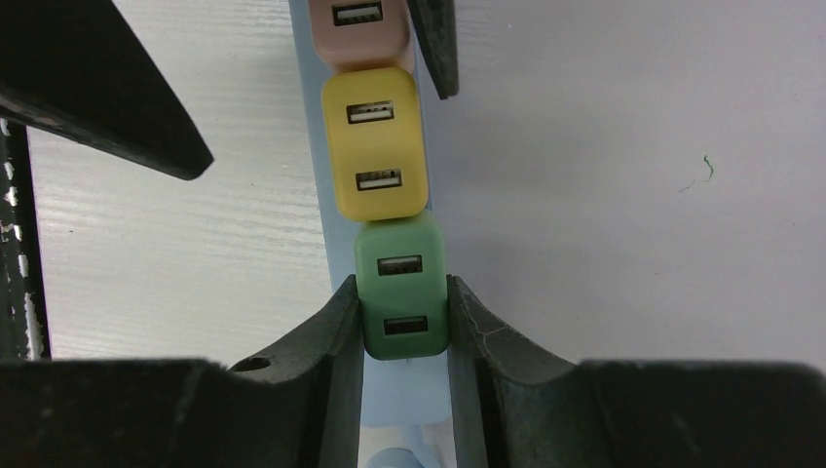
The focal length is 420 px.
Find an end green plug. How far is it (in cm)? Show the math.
Pixel: (401, 287)
Endpoints: (395, 220), (409, 358)
Size in the image = √((409 − 395)² + (358 − 220)²) = 139 px
Actual size ≈ 4.1 cm
Depth = focal length × actual size / size in the image = 420 × 4.1 / 139 = 12.4 cm
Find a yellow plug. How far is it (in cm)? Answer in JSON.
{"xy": [375, 146], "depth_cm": 11.3}
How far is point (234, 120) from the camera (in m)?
0.186
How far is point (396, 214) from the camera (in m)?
0.117
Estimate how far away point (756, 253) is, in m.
0.185
